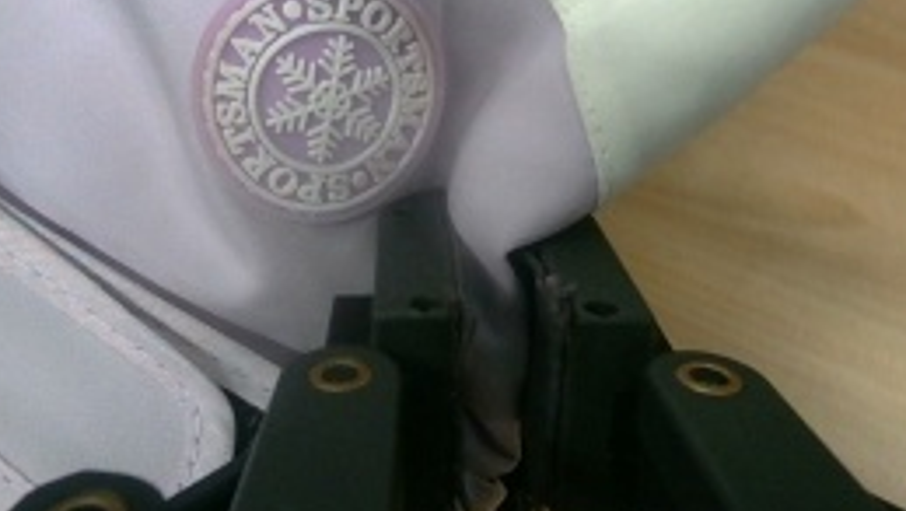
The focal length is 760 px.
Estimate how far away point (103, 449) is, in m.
0.088
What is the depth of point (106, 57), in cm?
9.2
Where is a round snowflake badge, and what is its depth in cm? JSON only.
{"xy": [320, 92], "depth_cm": 9.2}
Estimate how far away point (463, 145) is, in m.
0.101
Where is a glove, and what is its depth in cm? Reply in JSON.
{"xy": [330, 5], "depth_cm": 8.7}
